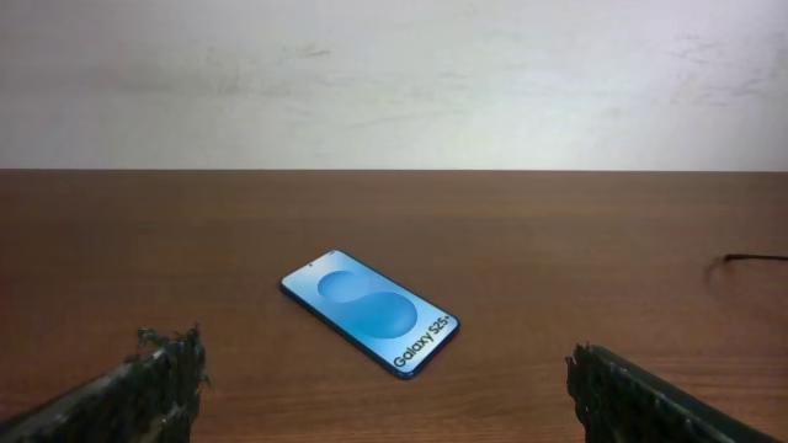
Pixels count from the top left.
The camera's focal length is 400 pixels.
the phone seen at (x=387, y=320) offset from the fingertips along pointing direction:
0.194 meters
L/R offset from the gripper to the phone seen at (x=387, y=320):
left 0.006 meters
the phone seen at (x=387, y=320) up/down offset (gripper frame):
down 0.149 meters
